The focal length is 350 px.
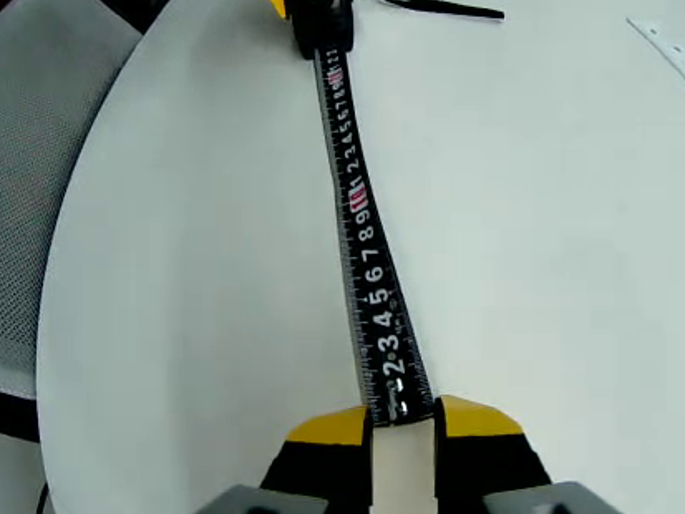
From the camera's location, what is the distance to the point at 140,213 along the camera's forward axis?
20.1 cm

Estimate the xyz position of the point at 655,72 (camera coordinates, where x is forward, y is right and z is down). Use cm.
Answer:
(18.7, 27.5, -16.9)

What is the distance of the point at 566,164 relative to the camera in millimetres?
163

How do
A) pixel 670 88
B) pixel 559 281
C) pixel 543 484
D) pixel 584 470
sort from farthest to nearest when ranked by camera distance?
pixel 670 88
pixel 559 281
pixel 584 470
pixel 543 484

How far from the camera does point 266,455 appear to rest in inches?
5.24

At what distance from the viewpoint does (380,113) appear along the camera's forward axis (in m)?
0.198

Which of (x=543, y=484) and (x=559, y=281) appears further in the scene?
(x=559, y=281)

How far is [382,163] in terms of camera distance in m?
0.182

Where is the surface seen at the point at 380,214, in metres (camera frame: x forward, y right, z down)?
(0.169, 0.018, -0.021)

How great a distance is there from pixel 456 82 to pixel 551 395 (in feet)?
0.637

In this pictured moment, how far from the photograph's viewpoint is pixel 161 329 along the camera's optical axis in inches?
6.51

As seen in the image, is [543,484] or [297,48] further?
[297,48]

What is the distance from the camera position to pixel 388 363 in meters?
0.126

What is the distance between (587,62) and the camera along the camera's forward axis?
0.197 m

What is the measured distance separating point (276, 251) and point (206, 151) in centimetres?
9.4

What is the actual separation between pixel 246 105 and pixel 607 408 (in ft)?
0.907

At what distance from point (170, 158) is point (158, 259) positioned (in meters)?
0.077

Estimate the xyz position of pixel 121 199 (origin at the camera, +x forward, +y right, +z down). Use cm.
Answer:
(21.0, -15.8, -3.7)

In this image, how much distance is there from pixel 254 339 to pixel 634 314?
18.2cm

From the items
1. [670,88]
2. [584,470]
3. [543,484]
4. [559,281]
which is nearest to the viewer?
[543,484]

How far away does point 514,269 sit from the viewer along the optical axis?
0.146 meters

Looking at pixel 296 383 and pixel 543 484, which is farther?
pixel 296 383

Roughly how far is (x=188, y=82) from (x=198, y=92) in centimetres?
2.7
